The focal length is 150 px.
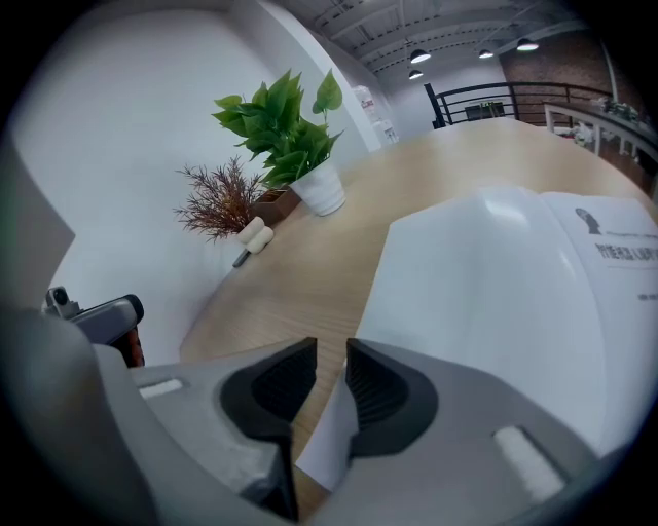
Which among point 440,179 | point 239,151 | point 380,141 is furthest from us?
point 380,141

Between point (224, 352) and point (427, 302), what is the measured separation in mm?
286

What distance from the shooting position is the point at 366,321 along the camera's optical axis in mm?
120

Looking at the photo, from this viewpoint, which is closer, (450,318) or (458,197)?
(450,318)

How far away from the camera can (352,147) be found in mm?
1040

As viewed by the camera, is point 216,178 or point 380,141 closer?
point 216,178

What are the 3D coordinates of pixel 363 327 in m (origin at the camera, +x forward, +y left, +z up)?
(0.123, -0.027, -0.055)

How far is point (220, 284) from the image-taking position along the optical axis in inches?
18.27

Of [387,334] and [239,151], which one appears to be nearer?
[387,334]

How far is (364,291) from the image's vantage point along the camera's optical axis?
14.4 centimetres

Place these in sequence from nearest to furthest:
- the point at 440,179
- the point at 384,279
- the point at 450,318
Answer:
1. the point at 450,318
2. the point at 384,279
3. the point at 440,179

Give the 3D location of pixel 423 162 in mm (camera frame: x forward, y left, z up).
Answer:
(268, -195, 211)

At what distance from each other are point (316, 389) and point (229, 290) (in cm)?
37.0

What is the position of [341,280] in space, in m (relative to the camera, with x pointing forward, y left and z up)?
(0.172, -0.011, -0.022)

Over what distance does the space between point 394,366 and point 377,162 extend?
0.530 metres

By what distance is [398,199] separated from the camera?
22.0 cm

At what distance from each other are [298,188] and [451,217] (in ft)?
0.856

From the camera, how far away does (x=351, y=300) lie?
0.479 feet

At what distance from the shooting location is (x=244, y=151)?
55.4 cm

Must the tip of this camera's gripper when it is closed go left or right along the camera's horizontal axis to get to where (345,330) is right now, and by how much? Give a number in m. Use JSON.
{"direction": "right", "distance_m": 0.019}

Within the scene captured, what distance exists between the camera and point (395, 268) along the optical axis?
14.0 centimetres

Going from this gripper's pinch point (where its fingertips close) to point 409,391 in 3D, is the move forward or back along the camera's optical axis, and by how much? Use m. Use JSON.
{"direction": "back", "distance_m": 0.064}

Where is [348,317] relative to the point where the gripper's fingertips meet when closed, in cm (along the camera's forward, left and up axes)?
(2.8, -2.2, 0.2)

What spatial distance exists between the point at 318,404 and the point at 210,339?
0.294 meters

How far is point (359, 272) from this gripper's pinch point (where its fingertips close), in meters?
0.080

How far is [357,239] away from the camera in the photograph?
0.208m

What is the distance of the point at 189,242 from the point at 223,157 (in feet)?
1.228
